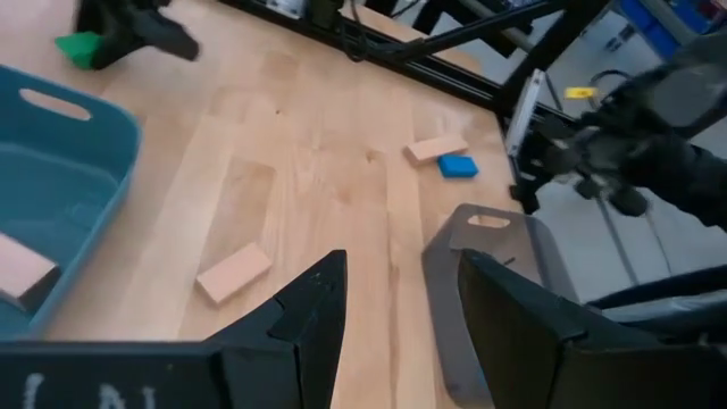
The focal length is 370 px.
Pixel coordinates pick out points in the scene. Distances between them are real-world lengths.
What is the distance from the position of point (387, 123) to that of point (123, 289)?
1.292 ft

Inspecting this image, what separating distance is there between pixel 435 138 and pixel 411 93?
0.099 m

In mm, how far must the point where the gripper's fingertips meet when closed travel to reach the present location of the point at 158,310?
263

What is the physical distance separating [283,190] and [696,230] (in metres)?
3.536

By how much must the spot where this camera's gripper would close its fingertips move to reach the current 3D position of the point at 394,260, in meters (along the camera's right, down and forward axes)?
(0.022, 0.040, 0.306)

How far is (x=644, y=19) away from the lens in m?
3.603

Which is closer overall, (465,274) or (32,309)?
(465,274)

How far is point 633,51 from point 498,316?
15.989ft

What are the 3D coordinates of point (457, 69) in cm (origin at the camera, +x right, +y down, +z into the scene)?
(17.0, -26.0, 68.7)

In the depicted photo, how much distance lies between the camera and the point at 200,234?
34.1 centimetres

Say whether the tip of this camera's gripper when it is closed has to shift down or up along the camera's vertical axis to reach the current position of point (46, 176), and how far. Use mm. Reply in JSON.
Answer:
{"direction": "up", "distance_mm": 46}

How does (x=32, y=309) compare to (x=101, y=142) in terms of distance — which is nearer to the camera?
(x=32, y=309)

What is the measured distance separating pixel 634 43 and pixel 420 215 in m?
4.595

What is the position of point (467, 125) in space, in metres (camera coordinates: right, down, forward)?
(0.176, -0.145, 0.640)

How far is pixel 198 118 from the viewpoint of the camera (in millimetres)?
413

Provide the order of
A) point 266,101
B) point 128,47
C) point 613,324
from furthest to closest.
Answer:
point 266,101, point 128,47, point 613,324

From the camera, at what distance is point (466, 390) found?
0.350 meters

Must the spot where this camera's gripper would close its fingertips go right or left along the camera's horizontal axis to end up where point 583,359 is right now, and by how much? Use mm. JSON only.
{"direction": "right", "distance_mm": 22}

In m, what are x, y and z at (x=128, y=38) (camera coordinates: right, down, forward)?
(-0.242, -0.174, 0.371)

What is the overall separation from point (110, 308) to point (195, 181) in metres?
0.140

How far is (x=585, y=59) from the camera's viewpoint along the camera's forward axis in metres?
3.829

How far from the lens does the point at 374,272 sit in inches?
15.61

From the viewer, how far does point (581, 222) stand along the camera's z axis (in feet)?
7.259

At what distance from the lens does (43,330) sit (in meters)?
0.251

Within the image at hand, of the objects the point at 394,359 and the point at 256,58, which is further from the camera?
the point at 256,58

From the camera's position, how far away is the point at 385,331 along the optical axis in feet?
1.194

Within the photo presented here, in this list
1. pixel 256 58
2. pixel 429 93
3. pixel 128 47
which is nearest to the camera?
pixel 128 47
